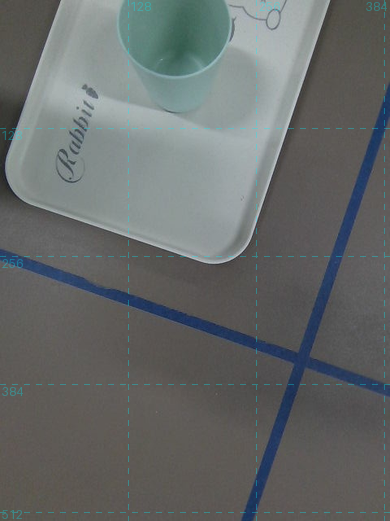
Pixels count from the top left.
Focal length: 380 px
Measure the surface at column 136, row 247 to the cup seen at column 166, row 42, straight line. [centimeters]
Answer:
That's roughly 18.0 cm.
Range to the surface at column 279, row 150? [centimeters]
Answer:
Close to 33.3 cm.
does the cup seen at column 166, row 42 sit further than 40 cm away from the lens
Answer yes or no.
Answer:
no
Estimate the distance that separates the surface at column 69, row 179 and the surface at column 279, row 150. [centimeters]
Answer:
approx 19.0 cm
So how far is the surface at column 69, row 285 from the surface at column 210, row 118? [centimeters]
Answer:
It's about 19.7 cm.
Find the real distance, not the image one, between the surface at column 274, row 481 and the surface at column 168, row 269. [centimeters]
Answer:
About 21.2 cm, straight-line.
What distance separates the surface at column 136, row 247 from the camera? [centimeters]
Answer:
Its depth is about 33.8 cm.
